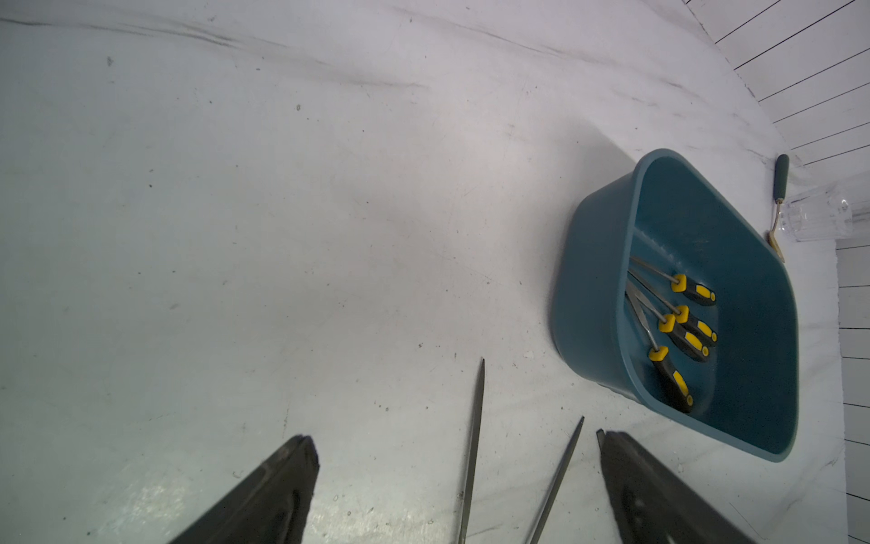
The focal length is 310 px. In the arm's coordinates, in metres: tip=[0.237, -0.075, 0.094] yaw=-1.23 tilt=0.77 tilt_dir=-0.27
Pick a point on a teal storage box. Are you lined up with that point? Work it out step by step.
Teal storage box: pixel (657, 216)
Spot straight below the gripper: (374, 391)
Error right in the image ≈ 0.234 m
Error up in the image ≈ 0.119 m
Image right, in the arm's axes = (cos(yaw), sin(yaw)) = (cos(-1.23), sin(-1.23)) = (0.334, -0.942)
Image up, in the arm's axes = (-sin(yaw), cos(yaw)) = (0.942, 0.334)
Move = error right × image right + error up × image up = 0.234 × (0.334, -0.942) + 0.119 × (0.942, 0.334) = (0.190, -0.181) m
New position = tip + move = (0.237, -0.075) + (0.190, -0.181) = (0.427, -0.256) m
Distance to move = √(0.190² + (-0.181)²) = 0.262 m
Lined up (within 0.02 m)? 0.262 ≥ 0.02, so no
